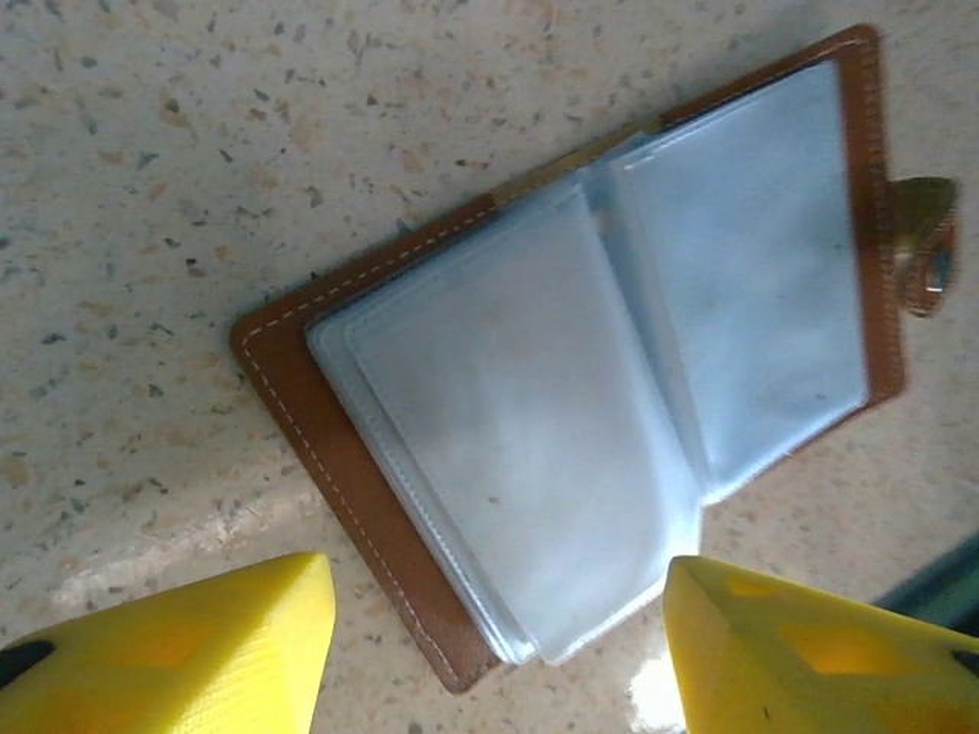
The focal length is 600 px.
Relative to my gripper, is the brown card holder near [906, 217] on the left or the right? right
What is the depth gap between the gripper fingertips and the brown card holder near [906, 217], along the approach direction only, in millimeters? 85
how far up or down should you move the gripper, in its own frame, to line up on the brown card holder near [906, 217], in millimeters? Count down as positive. -38
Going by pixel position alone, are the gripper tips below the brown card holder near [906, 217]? yes
